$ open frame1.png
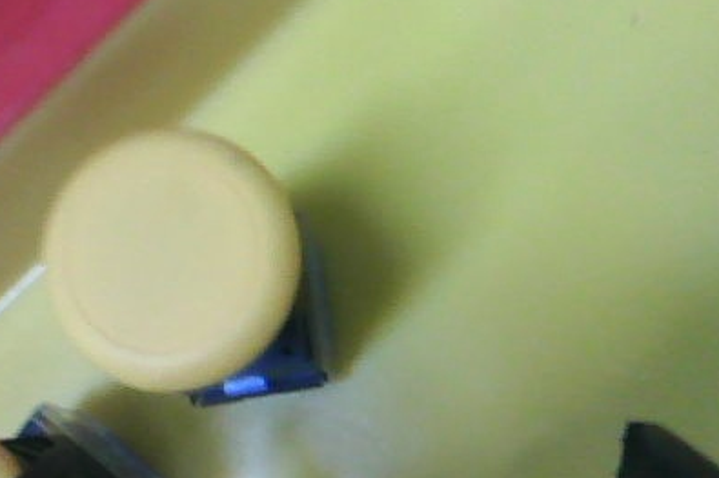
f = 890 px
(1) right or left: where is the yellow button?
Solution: left
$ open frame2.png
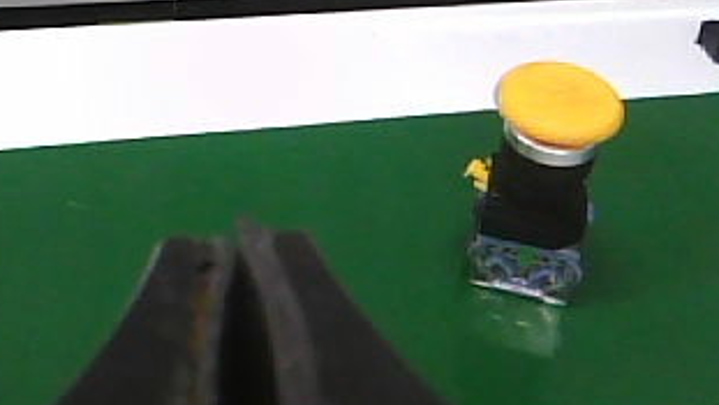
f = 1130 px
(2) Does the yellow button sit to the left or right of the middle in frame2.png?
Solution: right
